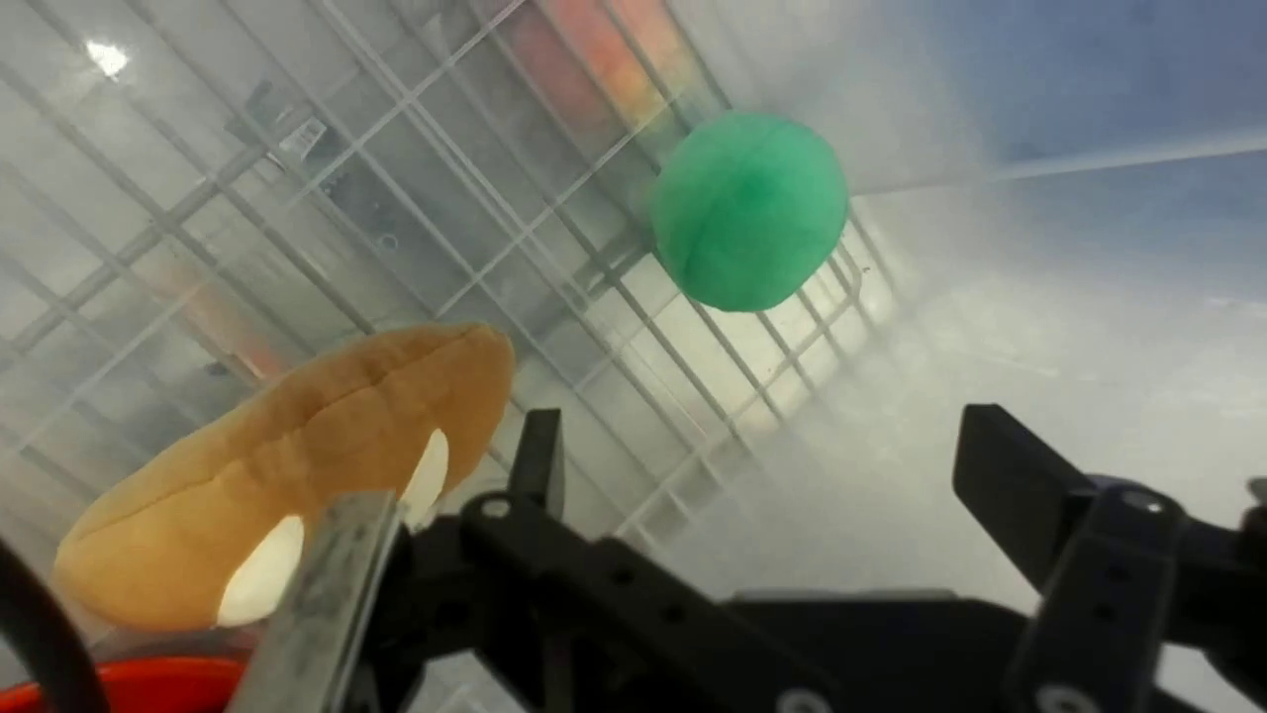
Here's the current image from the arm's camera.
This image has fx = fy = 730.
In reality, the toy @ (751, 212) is 65mm wide.
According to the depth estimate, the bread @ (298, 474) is 215mm from the camera.
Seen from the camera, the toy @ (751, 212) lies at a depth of 226mm.
